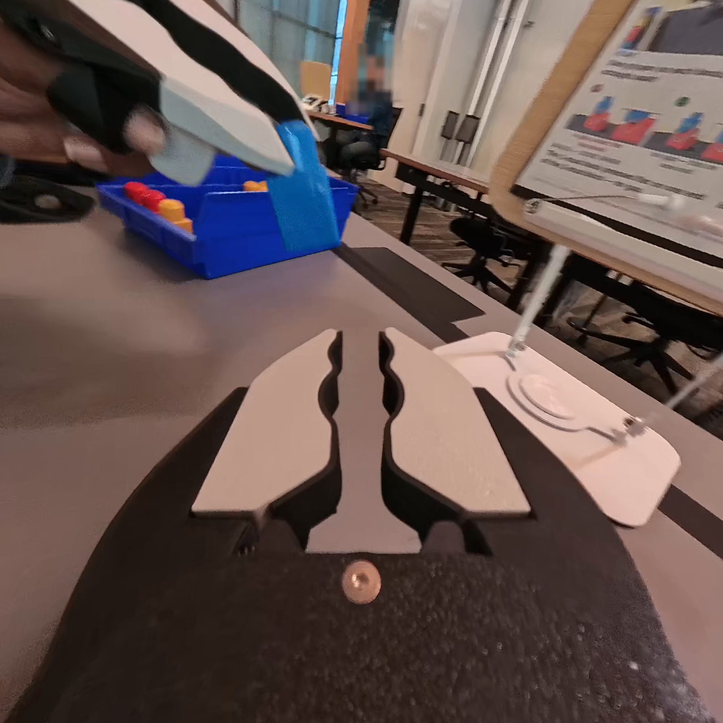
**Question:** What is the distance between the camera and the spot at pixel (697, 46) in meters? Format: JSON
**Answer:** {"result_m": 0.22}

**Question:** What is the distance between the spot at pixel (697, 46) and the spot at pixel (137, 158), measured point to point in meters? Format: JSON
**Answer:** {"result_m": 0.38}

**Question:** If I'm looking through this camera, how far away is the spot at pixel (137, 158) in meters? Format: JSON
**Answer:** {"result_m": 0.18}

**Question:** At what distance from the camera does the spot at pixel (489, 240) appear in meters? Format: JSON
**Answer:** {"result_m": 2.10}

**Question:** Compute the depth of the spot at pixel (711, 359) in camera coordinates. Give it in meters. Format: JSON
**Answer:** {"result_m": 2.50}

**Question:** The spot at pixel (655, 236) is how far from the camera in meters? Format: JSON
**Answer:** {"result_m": 0.23}

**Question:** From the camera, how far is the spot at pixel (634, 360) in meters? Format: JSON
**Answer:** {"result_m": 2.15}

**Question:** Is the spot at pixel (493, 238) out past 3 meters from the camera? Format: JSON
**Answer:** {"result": false}

